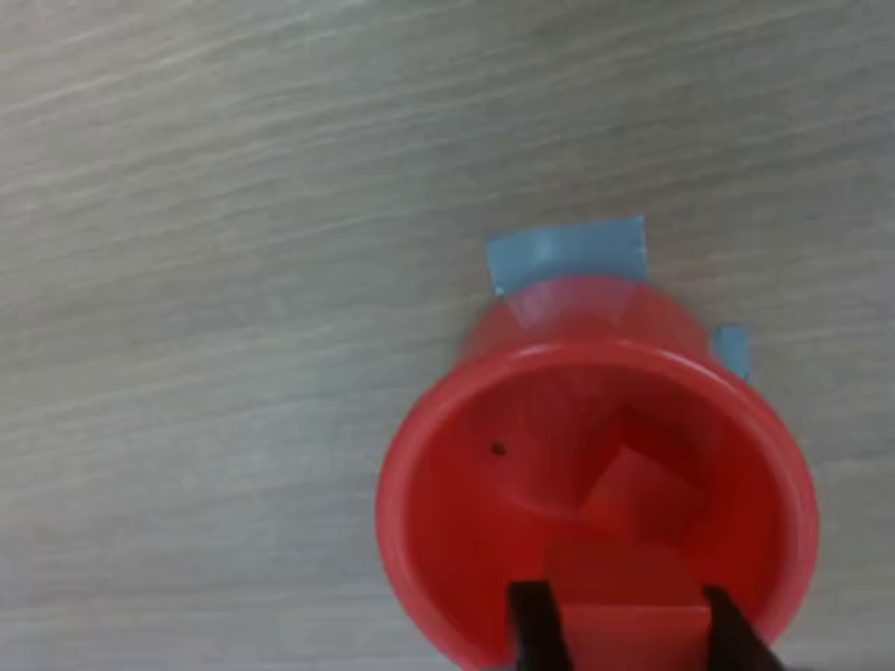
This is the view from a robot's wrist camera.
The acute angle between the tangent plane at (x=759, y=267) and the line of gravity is 90°.
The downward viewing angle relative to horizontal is 67°.
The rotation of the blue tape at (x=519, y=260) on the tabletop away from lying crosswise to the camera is 9°.
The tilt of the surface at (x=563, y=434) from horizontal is 4°.
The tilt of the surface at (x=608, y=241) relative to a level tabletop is 1°.
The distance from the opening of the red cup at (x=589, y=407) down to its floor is 7.1 centimeters.
